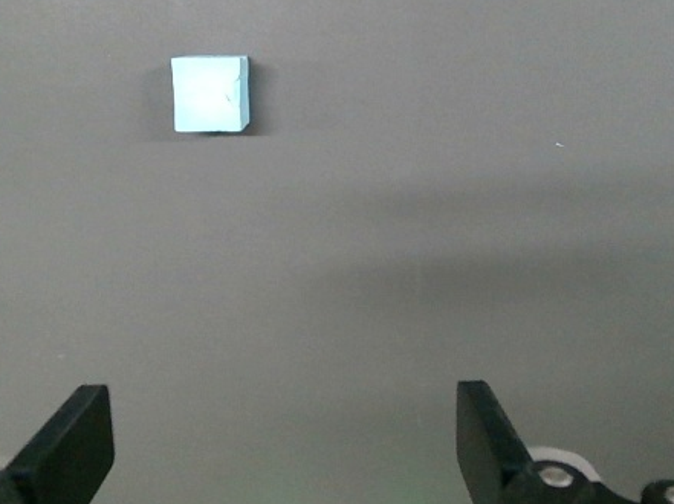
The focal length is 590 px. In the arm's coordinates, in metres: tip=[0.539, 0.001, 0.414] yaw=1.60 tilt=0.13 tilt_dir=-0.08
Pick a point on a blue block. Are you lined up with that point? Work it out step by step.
Blue block: pixel (208, 83)
Spot straight below the gripper: (319, 167)
Error right in the picture ~ -0.091 m
Error up in the picture ~ 0.084 m
Picture right, in the arm's axes = (cos(yaw), sin(yaw)) = (cos(1.60), sin(1.60)) = (-0.029, 1.000)
Picture up, in the arm's axes = (-sin(yaw), cos(yaw)) = (-1.000, -0.029)
Move = error right * picture right + error up * picture up = -0.091 * (-0.029, 1.000) + 0.084 * (-1.000, -0.029) = (-0.081, -0.093) m
New position = tip + move = (0.539, 0.001) + (-0.081, -0.093) = (0.458, -0.092) m
Distance to move = sqrt((-0.081)**2 + (-0.093)**2) = 0.123 m
Lined up (within 0.02 m)? 0.123 >= 0.02, so no
